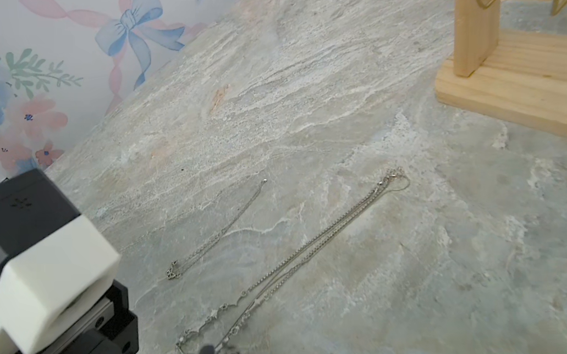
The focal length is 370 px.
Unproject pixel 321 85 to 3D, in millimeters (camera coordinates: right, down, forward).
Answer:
(41, -101, 439)

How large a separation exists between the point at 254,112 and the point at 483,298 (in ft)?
0.96

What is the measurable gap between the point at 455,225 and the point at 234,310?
17.5cm

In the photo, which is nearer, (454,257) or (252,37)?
(454,257)

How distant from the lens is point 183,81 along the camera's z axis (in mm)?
565

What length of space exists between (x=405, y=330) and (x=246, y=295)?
0.388 ft

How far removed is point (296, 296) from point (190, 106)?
32.2 centimetres

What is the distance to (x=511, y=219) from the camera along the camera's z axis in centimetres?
28.0

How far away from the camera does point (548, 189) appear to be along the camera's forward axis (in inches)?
11.20

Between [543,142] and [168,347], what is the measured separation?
0.33 meters

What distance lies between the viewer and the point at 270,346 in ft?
0.91

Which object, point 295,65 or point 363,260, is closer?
point 363,260

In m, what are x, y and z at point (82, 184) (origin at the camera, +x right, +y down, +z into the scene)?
(-0.290, 0.010, 0.495)

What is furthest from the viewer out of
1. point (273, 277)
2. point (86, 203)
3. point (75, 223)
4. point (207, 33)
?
point (207, 33)

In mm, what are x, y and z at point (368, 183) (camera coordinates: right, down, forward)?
(70, 4, 335)

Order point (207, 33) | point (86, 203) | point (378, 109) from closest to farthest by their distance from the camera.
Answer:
point (378, 109) → point (86, 203) → point (207, 33)

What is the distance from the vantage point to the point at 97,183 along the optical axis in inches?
18.90

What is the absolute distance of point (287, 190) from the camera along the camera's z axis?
1.182 ft

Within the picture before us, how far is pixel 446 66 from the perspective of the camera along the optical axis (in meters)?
0.37

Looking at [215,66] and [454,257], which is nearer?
[454,257]

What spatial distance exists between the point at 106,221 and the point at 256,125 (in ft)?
0.70

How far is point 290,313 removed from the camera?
0.942 ft

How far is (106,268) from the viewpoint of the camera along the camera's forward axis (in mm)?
114
